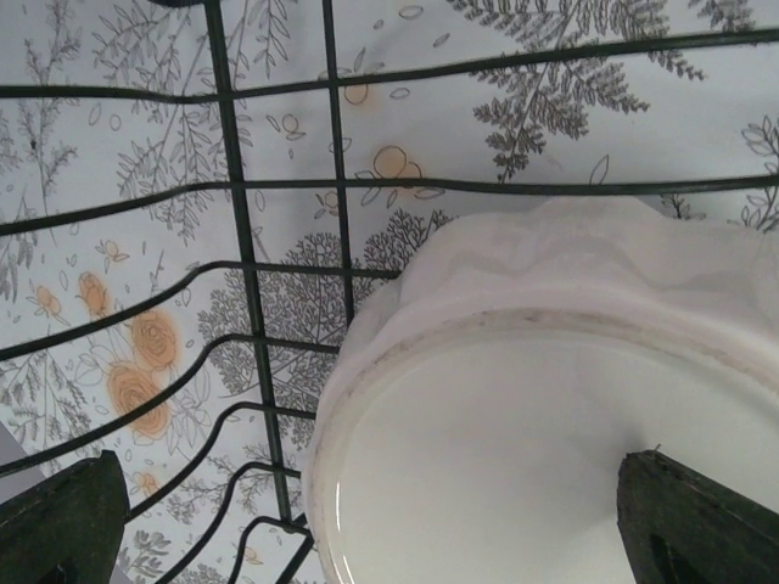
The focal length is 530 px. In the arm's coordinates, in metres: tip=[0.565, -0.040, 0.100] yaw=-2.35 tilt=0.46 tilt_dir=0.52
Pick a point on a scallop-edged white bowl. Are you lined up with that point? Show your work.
Scallop-edged white bowl: at (590, 331)
Spot straight below the gripper: (403, 432)
Gap right in the image ≈ 0.033 m
Gap up in the image ≈ 0.027 m
Image right, in the arm's axes = (cos(yaw), sin(yaw)) = (cos(-2.35), sin(-2.35)) = (-0.703, -0.711)
Image up, in the arm's axes = (-sin(yaw), cos(yaw)) = (0.711, -0.703)
Move = gap right × image right + gap up × image up = 0.033 × (-0.703, -0.711) + 0.027 × (0.711, -0.703) = (-0.004, -0.042) m
New position = tip + move = (0.565, -0.040) + (-0.004, -0.042) = (0.561, -0.082) m
Distance to move = √((-0.004)² + (-0.042)²) = 0.042 m
Lined up (within 0.02 m)? 0.042 ≥ 0.02, so no
